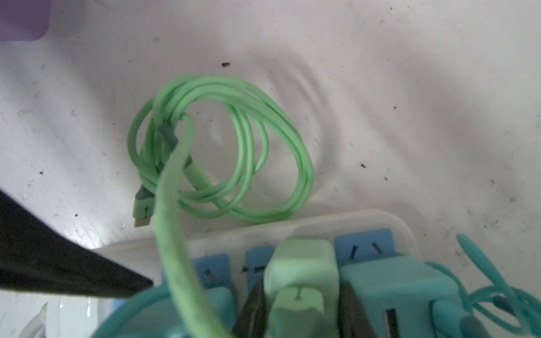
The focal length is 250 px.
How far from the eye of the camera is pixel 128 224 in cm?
16.0

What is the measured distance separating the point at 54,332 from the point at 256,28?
20.1cm

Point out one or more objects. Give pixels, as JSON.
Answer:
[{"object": "mint green plug", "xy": [302, 267]}]

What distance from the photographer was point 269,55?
0.170 meters

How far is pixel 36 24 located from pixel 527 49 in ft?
1.149

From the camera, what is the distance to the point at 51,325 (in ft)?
0.494

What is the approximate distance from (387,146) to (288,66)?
0.085 meters

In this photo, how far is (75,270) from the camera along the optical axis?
0.079m

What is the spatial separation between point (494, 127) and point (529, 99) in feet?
0.125

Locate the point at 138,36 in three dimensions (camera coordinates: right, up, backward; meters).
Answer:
(-0.087, 0.083, -0.174)

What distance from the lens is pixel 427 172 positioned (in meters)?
0.158

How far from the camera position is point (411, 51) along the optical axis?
6.58 inches

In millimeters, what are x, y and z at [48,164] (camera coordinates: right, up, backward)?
(-131, 3, -167)

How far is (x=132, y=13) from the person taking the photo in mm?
176

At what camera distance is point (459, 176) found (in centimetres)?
15.7
